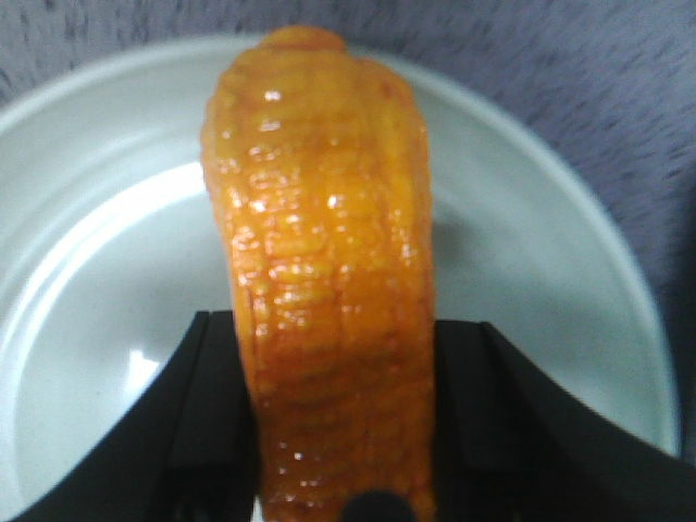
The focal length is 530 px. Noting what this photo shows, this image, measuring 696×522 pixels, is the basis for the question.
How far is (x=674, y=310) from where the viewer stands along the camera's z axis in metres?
0.154

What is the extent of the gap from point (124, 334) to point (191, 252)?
2.8 cm

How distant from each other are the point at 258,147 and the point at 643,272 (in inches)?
4.79

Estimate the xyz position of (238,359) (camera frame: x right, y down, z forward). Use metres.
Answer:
(-0.020, 0.022, 0.096)

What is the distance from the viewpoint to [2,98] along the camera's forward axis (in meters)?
0.141

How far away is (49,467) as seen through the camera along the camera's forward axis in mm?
144

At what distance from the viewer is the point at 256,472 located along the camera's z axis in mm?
91

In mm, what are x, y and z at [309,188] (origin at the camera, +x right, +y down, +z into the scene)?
(-6, -8, 86)

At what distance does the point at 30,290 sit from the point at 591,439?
132 mm

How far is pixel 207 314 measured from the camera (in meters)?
0.109

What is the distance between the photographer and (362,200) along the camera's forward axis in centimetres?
8.7

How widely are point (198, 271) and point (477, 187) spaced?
0.076 metres

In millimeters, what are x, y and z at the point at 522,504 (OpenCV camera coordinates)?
(26, 40, 80)

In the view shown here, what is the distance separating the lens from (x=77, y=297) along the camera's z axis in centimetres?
14.1

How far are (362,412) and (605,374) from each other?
0.297 feet

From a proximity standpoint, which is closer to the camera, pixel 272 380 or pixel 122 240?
pixel 272 380

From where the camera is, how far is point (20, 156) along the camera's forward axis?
119 millimetres

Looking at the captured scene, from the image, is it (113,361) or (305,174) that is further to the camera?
(113,361)

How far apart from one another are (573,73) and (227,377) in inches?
4.90

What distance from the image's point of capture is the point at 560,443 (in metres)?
0.073

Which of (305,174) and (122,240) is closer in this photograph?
(305,174)
